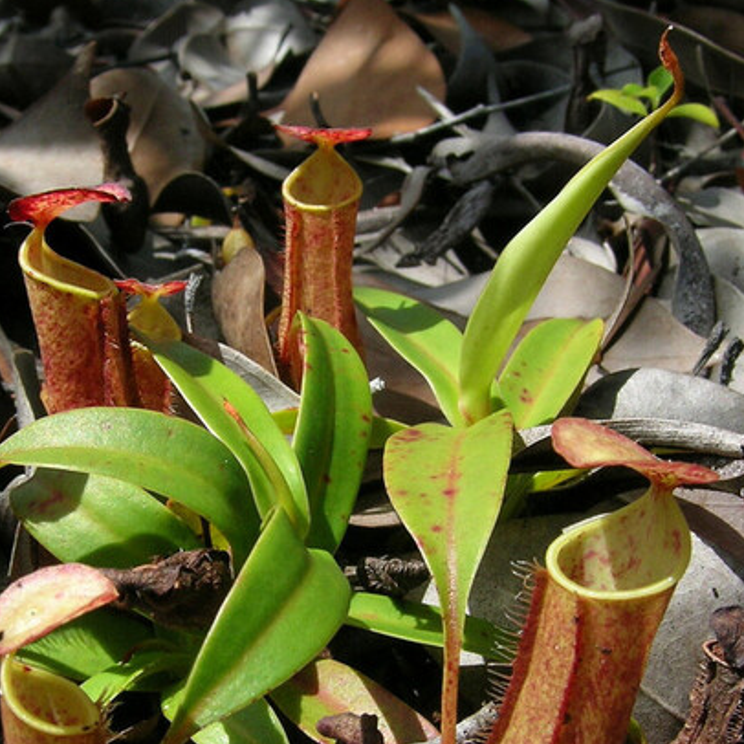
Which is closer: the narrow green leaf at <539, 262>, the sunlit leaf at <451, 523>? the sunlit leaf
how far is it the sunlit leaf at <451, 523> to the narrow green leaf at <539, 262> 0.073 m
